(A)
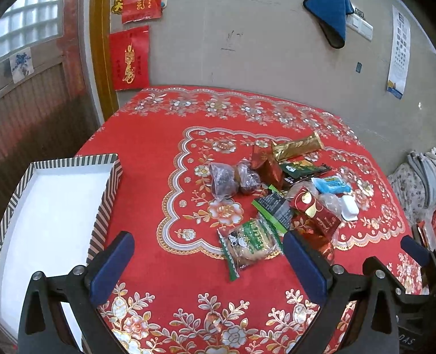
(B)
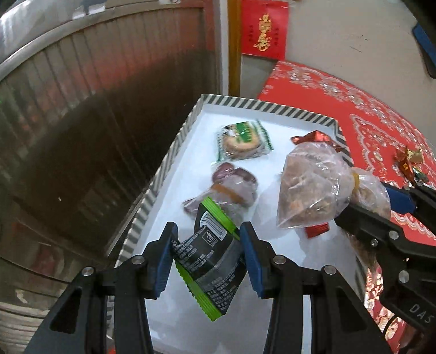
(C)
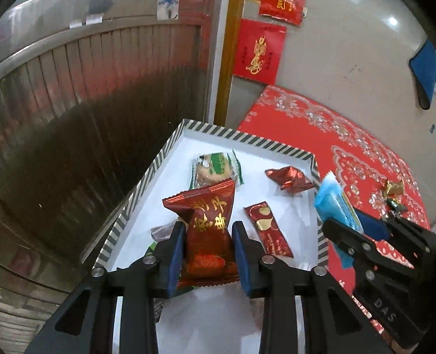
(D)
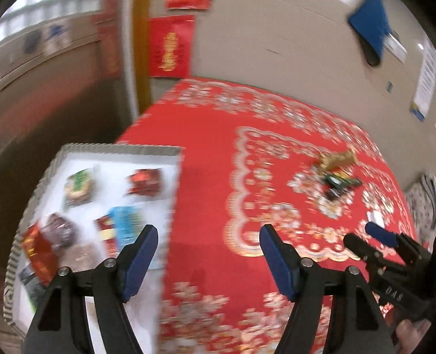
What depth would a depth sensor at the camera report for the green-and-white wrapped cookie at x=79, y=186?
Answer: 191mm or so.
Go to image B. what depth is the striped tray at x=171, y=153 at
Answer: That's 185mm.
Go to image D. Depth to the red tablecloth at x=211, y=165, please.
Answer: It's 288mm away.
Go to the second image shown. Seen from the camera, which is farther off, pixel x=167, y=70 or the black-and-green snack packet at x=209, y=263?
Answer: It's pixel x=167, y=70.
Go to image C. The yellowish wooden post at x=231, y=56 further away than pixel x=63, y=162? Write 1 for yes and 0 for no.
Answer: 1
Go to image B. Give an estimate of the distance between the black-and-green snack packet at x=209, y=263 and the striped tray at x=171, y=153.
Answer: Close to 130mm.
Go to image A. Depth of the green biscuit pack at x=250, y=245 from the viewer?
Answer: Estimated at 183mm.
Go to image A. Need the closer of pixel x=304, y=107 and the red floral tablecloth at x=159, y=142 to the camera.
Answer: The red floral tablecloth at x=159, y=142 is nearer.
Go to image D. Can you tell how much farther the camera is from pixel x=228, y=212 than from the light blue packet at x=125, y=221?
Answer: Pixel x=228, y=212 sits 63mm further back.
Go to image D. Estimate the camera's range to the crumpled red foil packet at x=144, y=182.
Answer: About 197mm from the camera.
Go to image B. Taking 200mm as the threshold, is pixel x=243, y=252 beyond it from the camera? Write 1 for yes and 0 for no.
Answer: 0
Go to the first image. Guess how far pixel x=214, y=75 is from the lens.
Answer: Depth: 575mm.
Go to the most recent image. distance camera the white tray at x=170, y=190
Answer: 237mm.
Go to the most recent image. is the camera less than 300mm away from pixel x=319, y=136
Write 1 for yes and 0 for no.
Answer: 0
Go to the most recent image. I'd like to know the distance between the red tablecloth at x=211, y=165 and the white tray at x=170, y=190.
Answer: Around 84mm.
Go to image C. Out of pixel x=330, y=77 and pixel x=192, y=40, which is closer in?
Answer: Pixel x=192, y=40, by the look of it.
